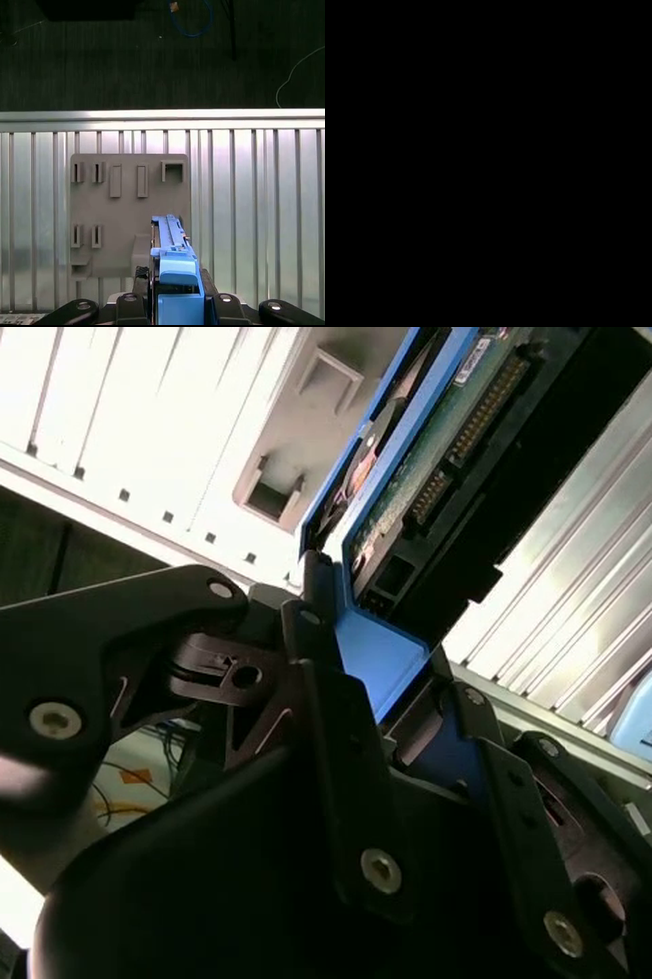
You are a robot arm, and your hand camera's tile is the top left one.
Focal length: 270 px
Operator: Looking at this photo, is the spot at pixel (258, 127) or the disk seen at (173, 260) farther from where the picture was taken?
Robot: the spot at pixel (258, 127)
Operator: Camera-to-spot at pixel (43, 60) range? Measure in centimetres. No need to be exact. Spell it out.
Robot: one hundred twenty-nine centimetres
Operator: What distance separates the grey fixture plate seen at (128, 211) from the camera? Measure in centimetres. No need to be exact. Spell it out.
Robot: forty-seven centimetres
Operator: How far apart, point to point, are the grey fixture plate seen at (128, 211) and the disk seen at (173, 260)? Measure in centimetres. No need to be exact. Spell it out.
Robot: thirty-five centimetres
Operator: So how far away from us is the spot at pixel (263, 86) in this picture? Measure in centimetres. No need to be exact. Spell it out.
Robot: one hundred thirty-two centimetres
Operator: What's nearer the camera in this picture, the spot at pixel (146, 105) or the spot at pixel (76, 241)?
Robot: the spot at pixel (76, 241)
Operator: Could you check if the spot at pixel (104, 165) is closer to the camera than 30 centimetres? (yes/no)
Robot: no
Operator: Tell me how far into the scene the spot at pixel (27, 253) sits, measured from the camera. Measure in centimetres. No need to be exact. Spell it out.
Robot: forty-seven centimetres
